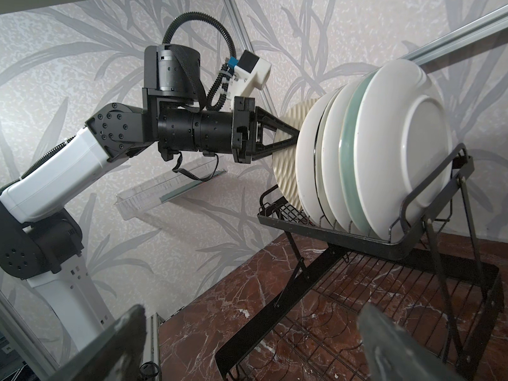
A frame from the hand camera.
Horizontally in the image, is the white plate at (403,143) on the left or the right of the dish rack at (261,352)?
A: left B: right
B
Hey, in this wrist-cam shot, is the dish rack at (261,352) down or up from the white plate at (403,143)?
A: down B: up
A
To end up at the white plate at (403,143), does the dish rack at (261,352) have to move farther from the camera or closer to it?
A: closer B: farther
A
